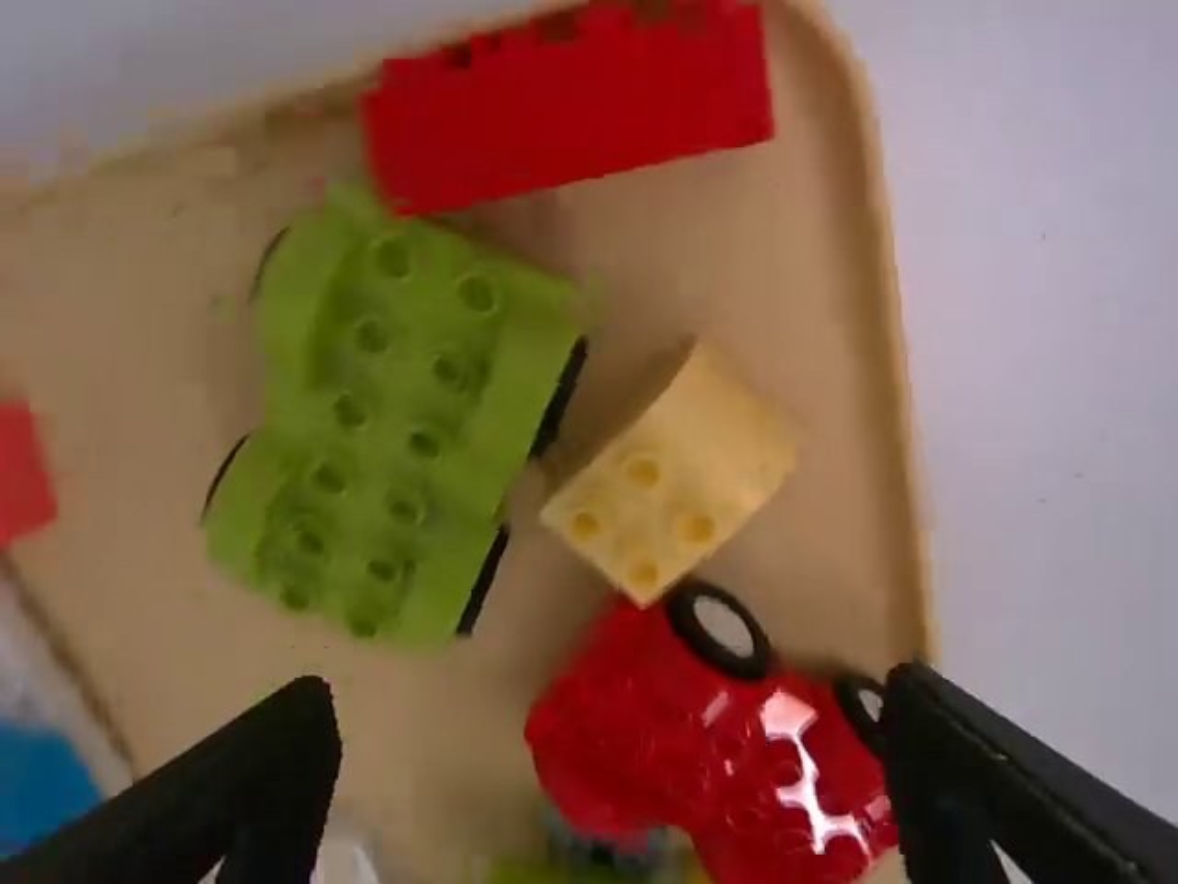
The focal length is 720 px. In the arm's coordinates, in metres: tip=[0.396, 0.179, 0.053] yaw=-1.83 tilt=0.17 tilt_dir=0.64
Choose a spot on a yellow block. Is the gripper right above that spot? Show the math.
Yellow block: at (672, 476)
Going straight down, the gripper lands at: (644, 526)
Gap right in the picture ≈ 0.005 m
Gap up in the picture ≈ 0.011 m
Picture right, in the arm's axes = (cos(yaw), sin(yaw)) = (cos(-1.83), sin(-1.83)) = (-0.256, -0.967)
Picture up, in the arm's axes = (-sin(yaw), cos(yaw)) = (0.967, -0.256)
Move = gap right * picture right + gap up * picture up = 0.005 * (-0.256, -0.967) + 0.011 * (0.967, -0.256) = (0.009, -0.008) m
Target = tip + move = (0.396, 0.179) + (0.009, -0.008) = (0.405, 0.171) m
Distance to move = sqrt(0.009^2 + (-0.008)^2) = 0.012 m
Lined up (within 0.02 m)? 0.012 < 0.02, so yes
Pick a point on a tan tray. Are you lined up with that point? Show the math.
Tan tray: at (893, 369)
Going straight down, the gripper lands at: (644, 526)
Gap right in the picture ≈ 0.049 m
Gap up in the picture ≈ 0.029 m
Picture right, in the arm's axes = (cos(yaw), sin(yaw)) = (cos(-1.83), sin(-1.83)) = (-0.256, -0.967)
Picture up, in the arm's axes = (-sin(yaw), cos(yaw)) = (0.967, -0.256)
Move = gap right * picture right + gap up * picture up = 0.049 * (-0.256, -0.967) + 0.029 * (0.967, -0.256) = (0.015, -0.055) m
Target = tip + move = (0.396, 0.179) + (0.015, -0.055) = (0.411, 0.124) m
Distance to move = sqrt(0.015^2 + (-0.055)^2) = 0.057 m
Lined up (within 0.02 m)? 0.057 >= 0.02, so no
